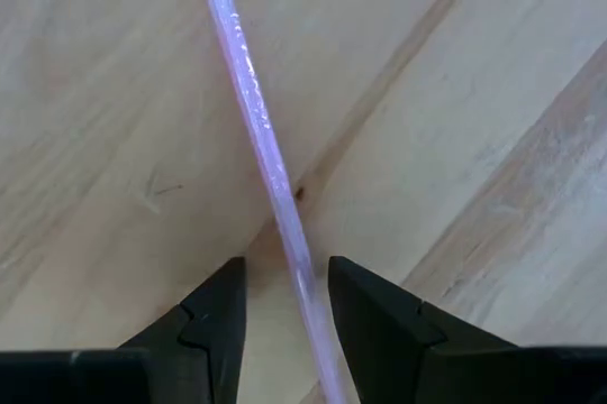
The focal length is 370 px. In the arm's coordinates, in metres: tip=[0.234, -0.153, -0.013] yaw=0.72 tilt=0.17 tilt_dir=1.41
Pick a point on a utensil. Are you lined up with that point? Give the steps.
Utensil: pixel (254, 101)
Where the gripper would land: (285, 269)
Offset right in the picture ≈ -0.011 m
Offset up in the picture ≈ 0.048 m
Picture right, in the arm's axes = (cos(yaw), sin(yaw)) = (cos(0.72), sin(0.72)) = (0.752, 0.659)
Picture up, in the arm's axes = (-sin(yaw), cos(yaw)) = (-0.659, 0.752)
Move = offset right * picture right + offset up * picture up = -0.011 * (0.752, 0.659) + 0.048 * (-0.659, 0.752) = (-0.040, 0.029) m
New position = tip + move = (0.234, -0.153) + (-0.040, 0.029) = (0.194, -0.124) m
Length of the move = sqrt((-0.040)^2 + 0.029^2) = 0.049 m
Lined up (within 0.02 m)? 0.049 >= 0.02, so no
